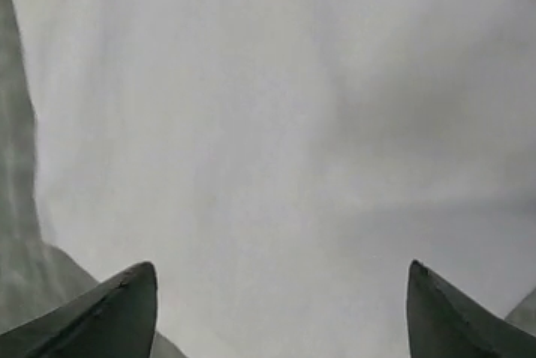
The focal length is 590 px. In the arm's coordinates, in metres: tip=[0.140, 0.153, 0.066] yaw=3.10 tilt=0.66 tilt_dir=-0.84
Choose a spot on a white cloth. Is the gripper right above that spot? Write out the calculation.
White cloth: at (323, 68)
Where the gripper would land: (370, 201)
Error right in the image ~ -0.018 m
Error up in the image ~ 0.041 m
Image right, in the arm's axes = (cos(yaw), sin(yaw)) = (cos(3.10), sin(3.10)) = (-0.999, 0.042)
Image up, in the arm's axes = (-sin(yaw), cos(yaw)) = (-0.042, -0.999)
Move = error right * image right + error up * image up = -0.018 * (-0.999, 0.042) + 0.041 * (-0.042, -0.999) = (0.016, -0.042) m
Target = tip + move = (0.140, 0.153) + (0.016, -0.042) = (0.156, 0.111) m
Length of the move = sqrt(0.016**2 + (-0.042)**2) = 0.045 m
Lined up (within 0.02 m)? 0.045 >= 0.02, so no
